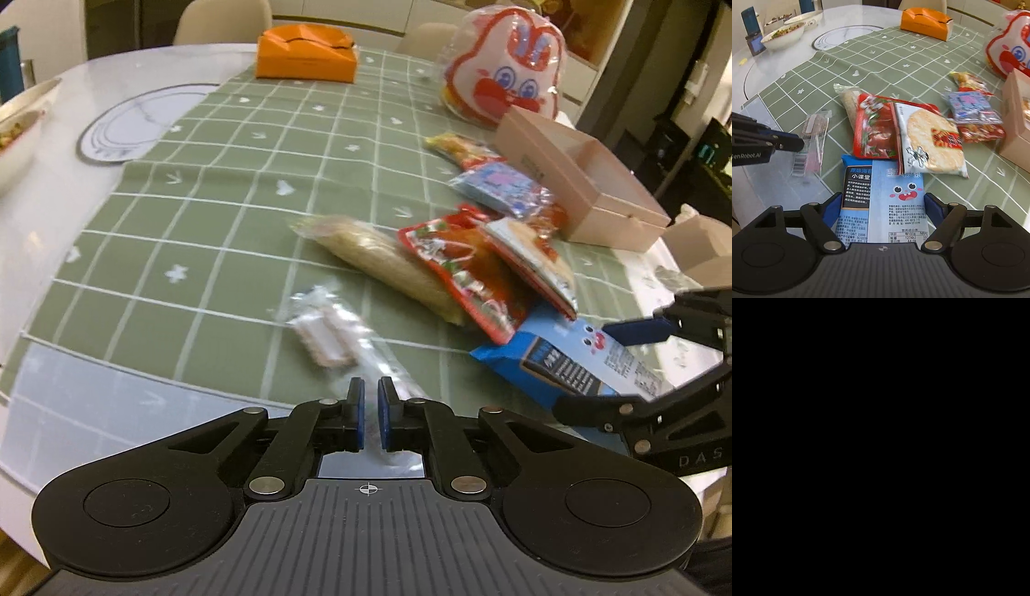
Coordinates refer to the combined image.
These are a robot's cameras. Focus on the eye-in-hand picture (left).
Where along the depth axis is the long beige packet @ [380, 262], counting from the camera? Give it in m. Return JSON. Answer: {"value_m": 0.211}
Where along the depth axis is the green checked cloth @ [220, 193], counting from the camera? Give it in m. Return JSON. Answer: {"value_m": 0.248}
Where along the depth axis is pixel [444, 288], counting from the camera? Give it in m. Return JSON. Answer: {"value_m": 0.202}
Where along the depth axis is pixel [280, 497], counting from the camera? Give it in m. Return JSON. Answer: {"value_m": 0.056}
